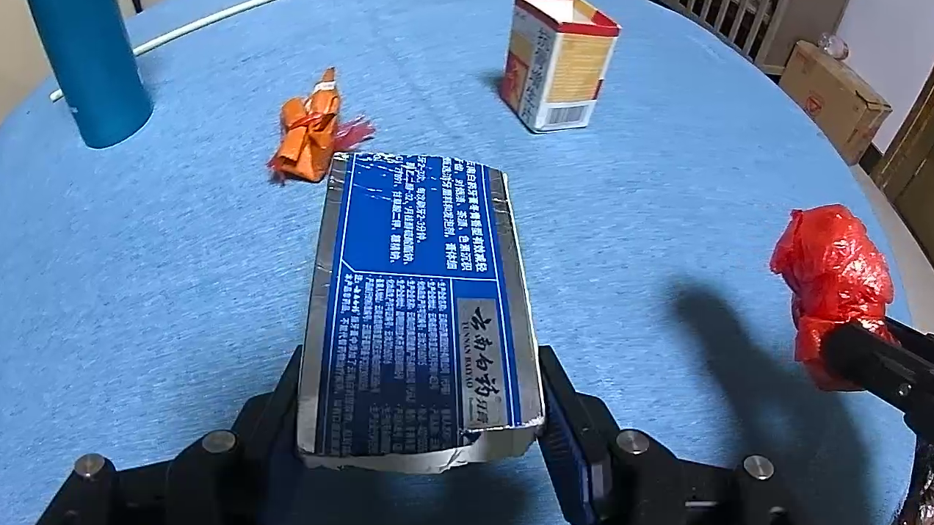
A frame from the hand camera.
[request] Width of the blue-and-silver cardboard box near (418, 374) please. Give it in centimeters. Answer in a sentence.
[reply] To fit around the blue-and-silver cardboard box near (418, 374), the fingers should spread 5.4cm.
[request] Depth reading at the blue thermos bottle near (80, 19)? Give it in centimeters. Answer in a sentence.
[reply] The estimated depth of the blue thermos bottle near (80, 19) from the camera is 19.8cm.
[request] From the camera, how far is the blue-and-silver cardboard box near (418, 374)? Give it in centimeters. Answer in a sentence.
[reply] The blue-and-silver cardboard box near (418, 374) has a depth from the camera of 9.6cm.
